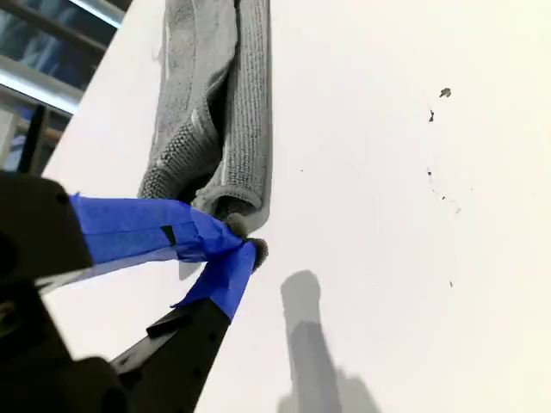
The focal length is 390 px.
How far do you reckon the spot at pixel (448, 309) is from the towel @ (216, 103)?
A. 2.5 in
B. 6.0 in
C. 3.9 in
B.
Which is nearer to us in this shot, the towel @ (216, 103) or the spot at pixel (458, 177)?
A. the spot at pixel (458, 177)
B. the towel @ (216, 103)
A.
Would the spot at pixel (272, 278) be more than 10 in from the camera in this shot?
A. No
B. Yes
A.
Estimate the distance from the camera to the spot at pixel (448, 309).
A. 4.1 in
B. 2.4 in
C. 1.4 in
A.
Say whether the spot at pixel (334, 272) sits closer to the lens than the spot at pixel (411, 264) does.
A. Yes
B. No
B.
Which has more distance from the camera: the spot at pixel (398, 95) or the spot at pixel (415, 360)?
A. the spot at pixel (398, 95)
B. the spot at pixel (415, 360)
A.
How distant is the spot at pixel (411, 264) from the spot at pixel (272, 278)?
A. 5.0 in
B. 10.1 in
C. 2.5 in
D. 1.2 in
C.
